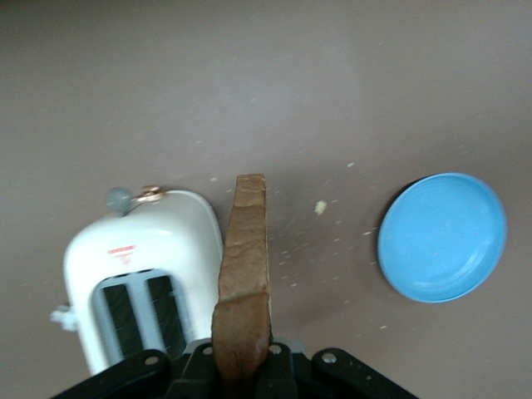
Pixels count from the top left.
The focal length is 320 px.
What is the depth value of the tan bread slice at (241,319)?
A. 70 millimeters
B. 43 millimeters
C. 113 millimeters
C
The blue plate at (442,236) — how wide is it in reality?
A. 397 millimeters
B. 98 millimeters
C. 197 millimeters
C
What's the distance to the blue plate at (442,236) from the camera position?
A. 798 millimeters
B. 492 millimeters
B
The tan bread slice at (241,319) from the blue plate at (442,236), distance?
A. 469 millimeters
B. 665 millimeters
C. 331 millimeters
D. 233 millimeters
A
